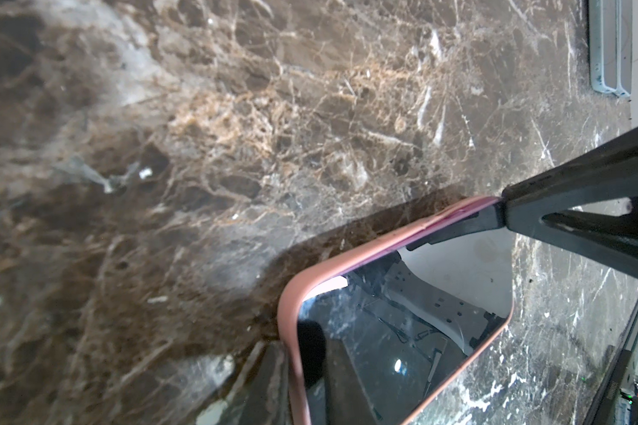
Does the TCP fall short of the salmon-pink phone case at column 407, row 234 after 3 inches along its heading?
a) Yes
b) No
b

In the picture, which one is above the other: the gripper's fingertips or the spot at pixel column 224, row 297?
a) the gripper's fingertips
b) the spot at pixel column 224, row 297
b

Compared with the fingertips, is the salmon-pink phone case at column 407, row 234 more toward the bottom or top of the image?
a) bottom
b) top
b

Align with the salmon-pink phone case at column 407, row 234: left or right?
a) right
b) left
a

